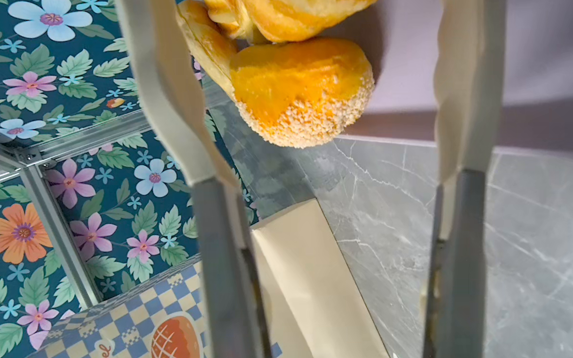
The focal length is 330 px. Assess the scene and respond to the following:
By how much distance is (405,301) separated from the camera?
0.841 feet

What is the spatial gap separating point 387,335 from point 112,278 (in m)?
0.71

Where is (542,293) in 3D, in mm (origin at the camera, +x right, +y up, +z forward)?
(111, -47, 123)

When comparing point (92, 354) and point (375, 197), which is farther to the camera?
point (92, 354)

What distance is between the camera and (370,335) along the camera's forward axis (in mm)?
352

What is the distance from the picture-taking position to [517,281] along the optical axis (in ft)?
0.44

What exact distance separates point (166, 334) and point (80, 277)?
22.86 inches

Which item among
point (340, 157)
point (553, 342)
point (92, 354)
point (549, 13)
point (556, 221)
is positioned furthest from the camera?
point (92, 354)

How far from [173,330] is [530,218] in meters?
0.30

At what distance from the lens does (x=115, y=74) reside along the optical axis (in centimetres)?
70.3

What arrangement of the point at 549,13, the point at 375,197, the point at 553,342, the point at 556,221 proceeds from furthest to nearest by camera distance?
the point at 375,197
the point at 553,342
the point at 556,221
the point at 549,13

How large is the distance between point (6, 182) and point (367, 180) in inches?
35.00

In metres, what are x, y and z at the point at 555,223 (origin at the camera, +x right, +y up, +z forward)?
(0.100, -0.016, 0.106)

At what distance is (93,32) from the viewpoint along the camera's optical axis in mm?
584

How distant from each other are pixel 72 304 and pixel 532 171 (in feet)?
3.04

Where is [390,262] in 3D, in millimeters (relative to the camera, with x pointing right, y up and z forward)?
(86, -63, 254)

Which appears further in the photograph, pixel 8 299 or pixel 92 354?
pixel 8 299

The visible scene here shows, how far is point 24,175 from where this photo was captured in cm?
82.5

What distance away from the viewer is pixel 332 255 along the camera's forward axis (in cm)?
35.8

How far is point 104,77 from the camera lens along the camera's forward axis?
0.70 meters

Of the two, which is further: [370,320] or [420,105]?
[370,320]

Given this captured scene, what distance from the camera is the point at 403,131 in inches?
6.08

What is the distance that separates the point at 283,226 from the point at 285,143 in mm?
180
